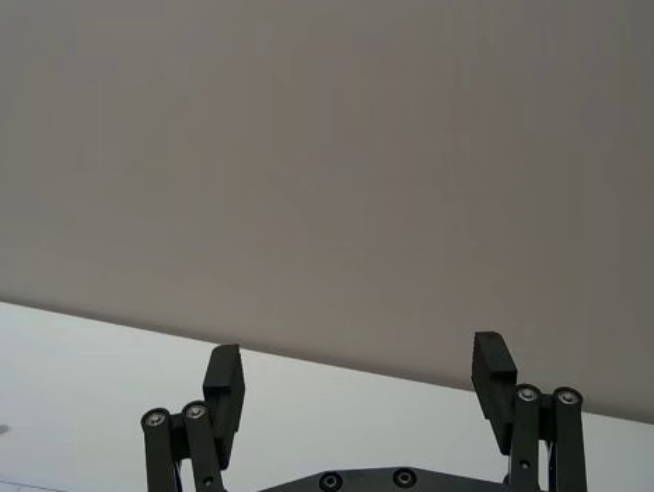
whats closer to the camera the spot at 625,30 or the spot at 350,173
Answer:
the spot at 625,30
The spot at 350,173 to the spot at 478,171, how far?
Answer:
about 9.6 cm
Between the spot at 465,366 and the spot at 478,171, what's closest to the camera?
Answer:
the spot at 478,171
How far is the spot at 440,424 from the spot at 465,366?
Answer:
about 7.0 cm
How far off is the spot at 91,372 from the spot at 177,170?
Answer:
about 17.6 cm
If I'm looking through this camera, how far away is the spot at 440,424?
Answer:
about 41.4 cm
